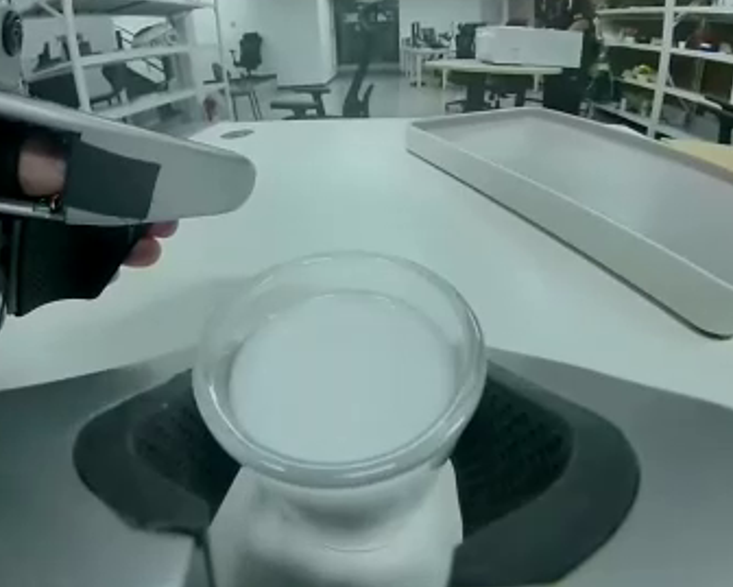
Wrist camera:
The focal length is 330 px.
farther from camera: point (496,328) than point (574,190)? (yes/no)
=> No.
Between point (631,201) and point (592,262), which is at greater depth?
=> Point (631,201).
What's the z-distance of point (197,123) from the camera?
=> ~306.5 cm.
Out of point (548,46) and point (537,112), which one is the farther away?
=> Point (548,46).
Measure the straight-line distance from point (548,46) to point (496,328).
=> ~238.4 cm.
